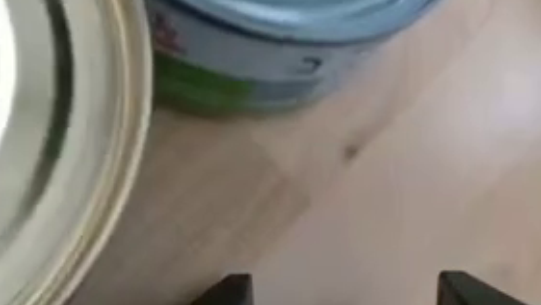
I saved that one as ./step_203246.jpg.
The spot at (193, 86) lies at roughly 0.11 metres from the camera.
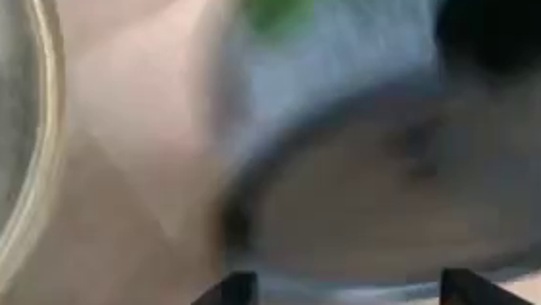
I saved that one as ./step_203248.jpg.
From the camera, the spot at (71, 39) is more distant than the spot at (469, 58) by 0.06 metres.
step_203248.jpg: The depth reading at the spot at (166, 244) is 0.12 metres.
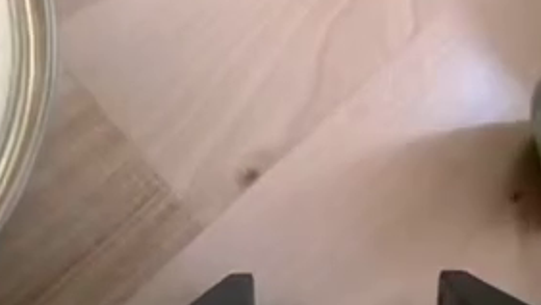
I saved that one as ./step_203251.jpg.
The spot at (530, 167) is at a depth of 0.17 metres.
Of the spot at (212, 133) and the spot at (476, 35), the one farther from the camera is the spot at (476, 35).
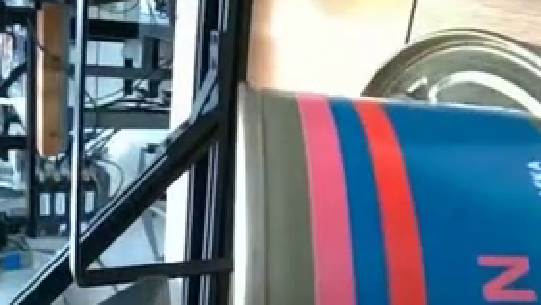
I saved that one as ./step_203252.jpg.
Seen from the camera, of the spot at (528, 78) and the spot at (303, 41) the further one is the spot at (303, 41).
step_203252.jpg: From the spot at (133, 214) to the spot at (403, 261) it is 0.49 metres.
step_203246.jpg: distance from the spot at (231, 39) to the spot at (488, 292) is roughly 0.05 metres
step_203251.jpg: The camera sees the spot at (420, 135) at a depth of 0.15 metres.
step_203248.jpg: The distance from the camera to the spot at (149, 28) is 0.14 metres.
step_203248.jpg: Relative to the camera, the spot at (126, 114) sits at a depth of 0.13 metres.
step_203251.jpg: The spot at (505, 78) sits 0.17 metres from the camera.
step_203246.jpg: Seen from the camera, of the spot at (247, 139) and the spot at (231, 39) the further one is the spot at (247, 139).
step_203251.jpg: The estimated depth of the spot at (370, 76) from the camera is 0.15 metres.
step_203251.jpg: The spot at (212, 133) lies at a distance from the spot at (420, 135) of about 0.05 metres.
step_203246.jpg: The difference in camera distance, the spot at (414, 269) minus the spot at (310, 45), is 0.03 metres.
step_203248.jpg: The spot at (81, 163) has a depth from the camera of 0.12 metres.
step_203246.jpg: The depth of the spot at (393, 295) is 0.12 metres.
